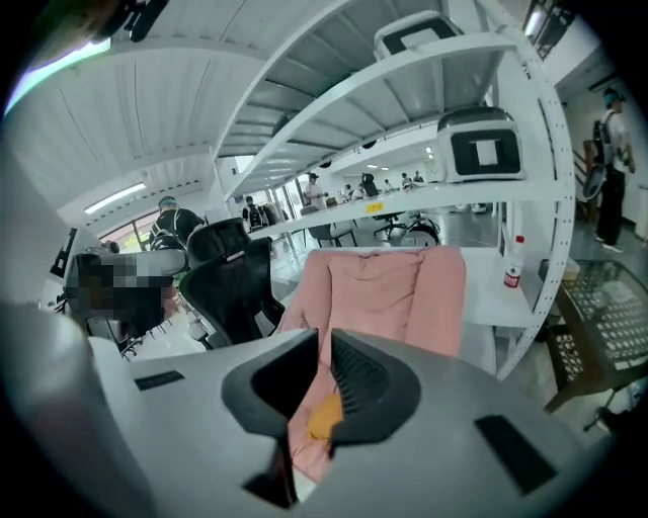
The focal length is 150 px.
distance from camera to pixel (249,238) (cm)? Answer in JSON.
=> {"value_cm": 77.5}
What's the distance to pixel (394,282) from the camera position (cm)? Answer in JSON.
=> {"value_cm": 47.8}
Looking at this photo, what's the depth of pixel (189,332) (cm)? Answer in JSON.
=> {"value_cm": 69.6}
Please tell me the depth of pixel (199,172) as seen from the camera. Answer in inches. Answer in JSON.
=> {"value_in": 113.7}
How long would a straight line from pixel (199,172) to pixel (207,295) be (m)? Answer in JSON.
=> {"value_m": 4.133}
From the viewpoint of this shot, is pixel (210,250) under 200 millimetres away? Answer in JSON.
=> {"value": false}
